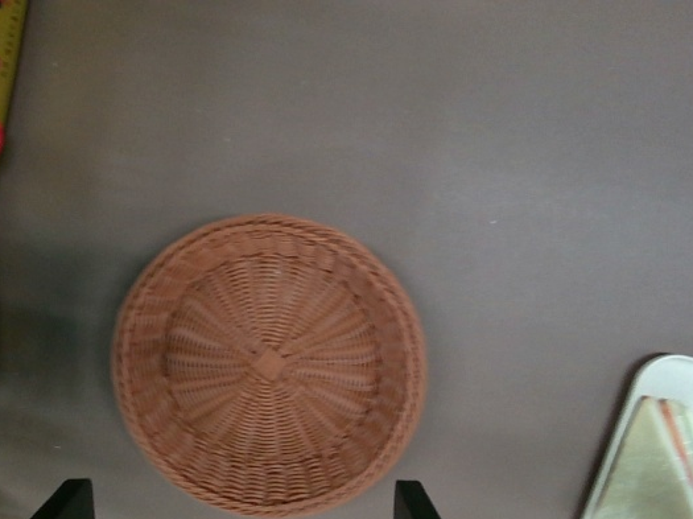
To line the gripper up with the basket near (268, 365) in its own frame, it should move 4 mm left and 49 mm down.
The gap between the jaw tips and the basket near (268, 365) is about 358 mm.
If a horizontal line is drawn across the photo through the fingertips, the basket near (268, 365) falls above it.
